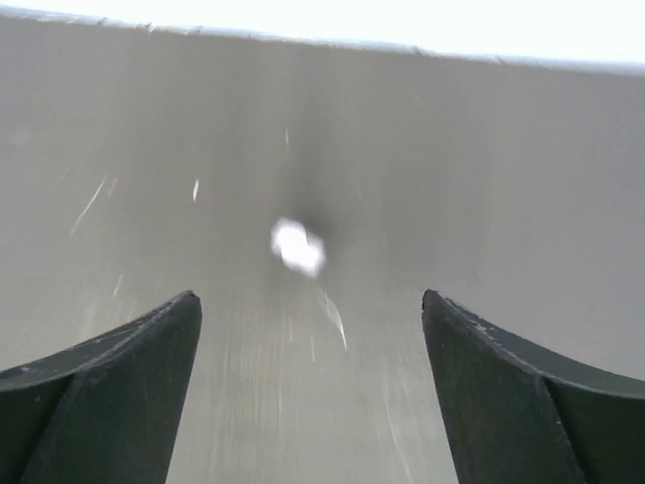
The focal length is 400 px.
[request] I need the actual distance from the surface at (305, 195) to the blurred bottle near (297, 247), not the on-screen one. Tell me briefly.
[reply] The surface at (305, 195) and the blurred bottle near (297, 247) are 1.5 inches apart.
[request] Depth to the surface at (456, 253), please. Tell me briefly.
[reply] In camera coordinates, the surface at (456, 253) has a depth of 11.2 inches.
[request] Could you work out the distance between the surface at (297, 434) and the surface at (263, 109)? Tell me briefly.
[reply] The Euclidean distance from the surface at (297, 434) to the surface at (263, 109) measures 9.2 inches.
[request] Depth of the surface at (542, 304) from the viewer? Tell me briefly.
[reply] Measured from the camera, the surface at (542, 304) is 11.2 inches away.
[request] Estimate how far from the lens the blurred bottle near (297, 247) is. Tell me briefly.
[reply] Seen from the camera, the blurred bottle near (297, 247) lies at a depth of 11.1 inches.
